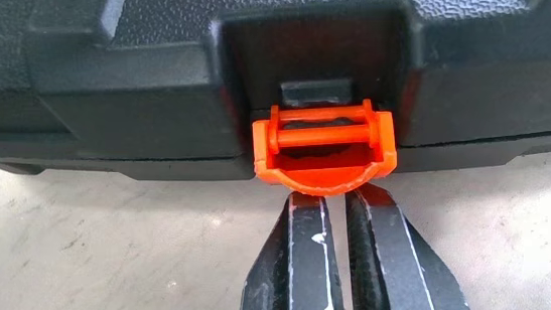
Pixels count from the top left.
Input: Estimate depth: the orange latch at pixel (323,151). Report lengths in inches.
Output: Approximately 3.4 in.
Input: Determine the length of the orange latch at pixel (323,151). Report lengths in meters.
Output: That's around 0.028 m.
